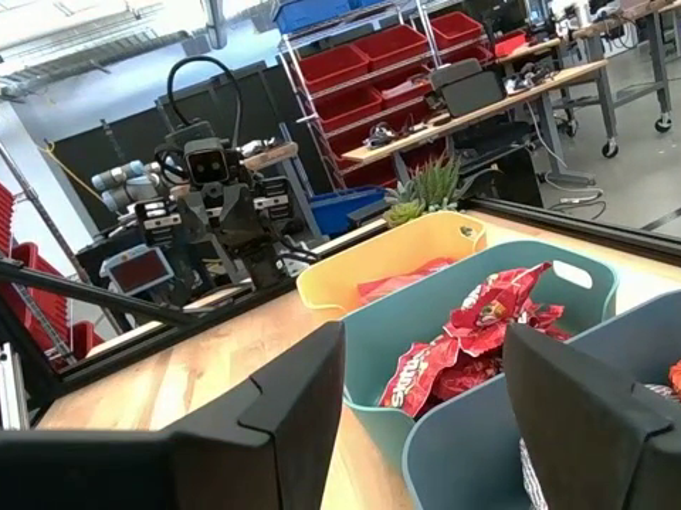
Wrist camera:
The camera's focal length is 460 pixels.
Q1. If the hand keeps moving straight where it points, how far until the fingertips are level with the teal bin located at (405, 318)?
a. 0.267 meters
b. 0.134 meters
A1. a.

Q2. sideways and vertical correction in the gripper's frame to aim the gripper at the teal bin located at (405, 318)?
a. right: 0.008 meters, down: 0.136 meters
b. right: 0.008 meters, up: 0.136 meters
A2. a.

